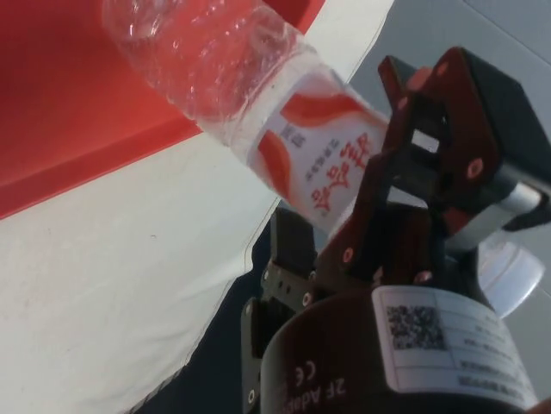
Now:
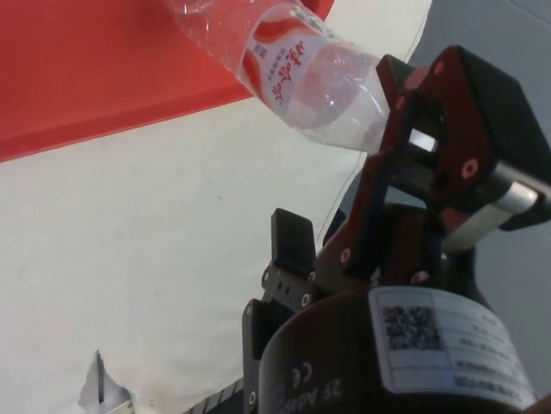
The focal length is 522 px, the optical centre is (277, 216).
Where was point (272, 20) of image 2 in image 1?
[313, 95]
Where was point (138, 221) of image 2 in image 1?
[55, 284]
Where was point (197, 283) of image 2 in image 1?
[119, 323]
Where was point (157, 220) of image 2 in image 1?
[78, 276]
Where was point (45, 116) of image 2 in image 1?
out of view
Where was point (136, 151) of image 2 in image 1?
[59, 210]
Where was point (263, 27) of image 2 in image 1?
[297, 102]
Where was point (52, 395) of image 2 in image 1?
out of view
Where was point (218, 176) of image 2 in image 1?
[155, 214]
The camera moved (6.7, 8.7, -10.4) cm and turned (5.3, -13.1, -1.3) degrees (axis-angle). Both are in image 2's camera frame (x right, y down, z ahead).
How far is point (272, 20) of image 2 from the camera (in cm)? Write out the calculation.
Same point in image 1: (313, 95)
Lens distortion: small
With the camera's turn undone = (313, 95) rotated by (-5.3, 13.1, 1.3) degrees = (438, 143)
Disparity in x = 438 - 272 = 166 px
Pixels from centre = 438 - 277 = 161 px
Depth = (focal length * move right - pixels from centre * move ahead) / disparity = (522 * 6.7 - 161 * (-10.4)) / 166 = (3497.4 - (-1674.4)) / 166 = 5171.8 / 166 = 31.2 cm
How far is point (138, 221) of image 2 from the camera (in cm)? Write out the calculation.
Same point in image 1: (55, 284)
Lens distortion: small
With the camera's turn undone = (55, 284) rotated by (-5.3, 13.1, 1.3) degrees = (181, 324)
Disparity in y = 324 - 221 = 103 px
Pixels from centre = 324 - 216 = 108 px
Depth = (focal length * move down - pixels from centre * move ahead) / disparity = (522 * 8.7 - 108 * (-10.4)) / 103 = (4541.4 - (-1123.2)) / 103 = 5664.6 / 103 = 55.0 cm
